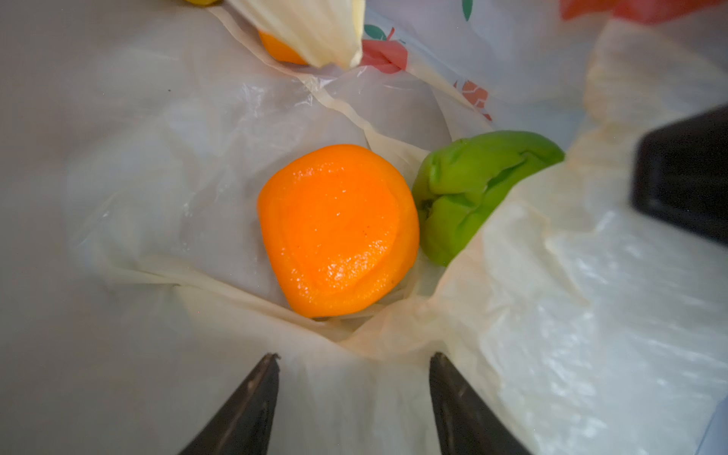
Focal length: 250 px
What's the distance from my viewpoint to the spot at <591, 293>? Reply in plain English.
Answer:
The camera is 2.8 in from the spot at <591, 293>.
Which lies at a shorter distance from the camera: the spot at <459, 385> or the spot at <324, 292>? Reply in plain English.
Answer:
The closer one is the spot at <459, 385>.
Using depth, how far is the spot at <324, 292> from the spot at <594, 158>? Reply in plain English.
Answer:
Around 3.7 in, point to point.
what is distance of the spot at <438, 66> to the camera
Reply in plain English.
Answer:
Depth: 7.6 in.
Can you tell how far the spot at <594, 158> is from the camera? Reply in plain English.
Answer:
I'd say 2.8 in.
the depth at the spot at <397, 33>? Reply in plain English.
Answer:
About 7.6 in from the camera.
